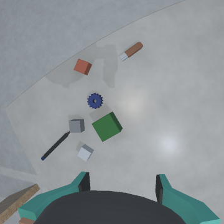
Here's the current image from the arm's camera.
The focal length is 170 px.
Operator: Advance the TCP 0.08 metres along its approach direction: would it remain short of the block near column 82, row 66?
A) No B) Yes
Robot: B
Operator: My hand camera: how far up or down to the plug from my aim?
A) up by 0.17 metres B) down by 0.17 metres
Robot: A
Operator: Which do the jaws come closer to, the pen or the cube near column 107, row 126?
A) the cube B) the pen
Robot: A
Operator: Along the line the hand is pointing, how far ahead of the fingertips does the gear lie?
A) 0.05 metres B) 0.11 metres C) 0.21 metres D) 0.03 metres
Robot: C
Operator: Project the fingertip-to-plug vector onto the approach axis: how long is it?
A) 0.11 metres B) 0.21 metres C) 0.03 metres D) 0.06 metres
Robot: B
